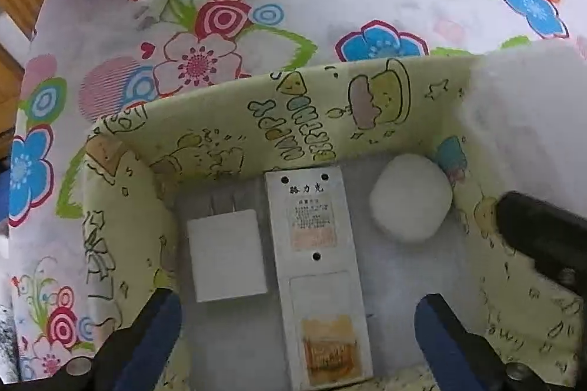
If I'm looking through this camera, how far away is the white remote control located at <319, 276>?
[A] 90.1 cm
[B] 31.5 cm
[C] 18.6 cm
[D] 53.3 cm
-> C
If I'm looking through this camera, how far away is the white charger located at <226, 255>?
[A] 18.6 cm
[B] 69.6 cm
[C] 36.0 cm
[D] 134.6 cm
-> A
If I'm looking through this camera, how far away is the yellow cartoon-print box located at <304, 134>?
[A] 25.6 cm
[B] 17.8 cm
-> B
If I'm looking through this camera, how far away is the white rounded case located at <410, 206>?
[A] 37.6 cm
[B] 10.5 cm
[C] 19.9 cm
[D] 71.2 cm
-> C
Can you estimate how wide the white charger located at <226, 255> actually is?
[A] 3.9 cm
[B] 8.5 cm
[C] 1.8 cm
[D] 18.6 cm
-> A
